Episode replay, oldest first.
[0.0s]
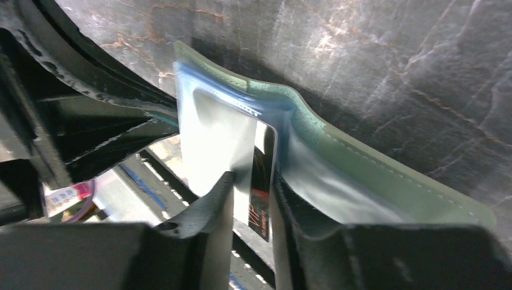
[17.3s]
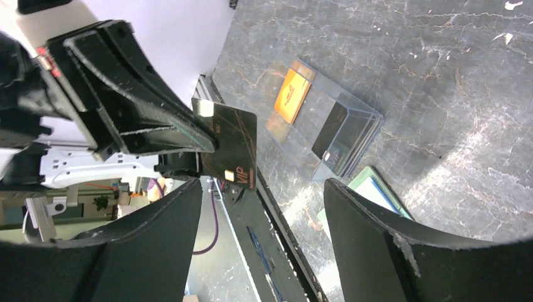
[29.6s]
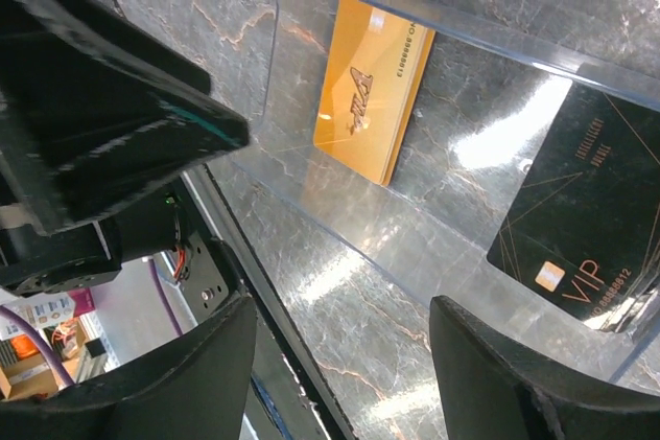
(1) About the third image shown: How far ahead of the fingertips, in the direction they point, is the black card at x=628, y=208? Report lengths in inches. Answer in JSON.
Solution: {"answer_in": 1.3}
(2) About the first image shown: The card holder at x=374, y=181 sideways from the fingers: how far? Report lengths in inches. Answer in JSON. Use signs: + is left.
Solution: {"left_in": -2.0}
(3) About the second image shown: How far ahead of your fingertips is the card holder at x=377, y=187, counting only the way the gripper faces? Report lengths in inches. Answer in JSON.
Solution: {"answer_in": 3.0}
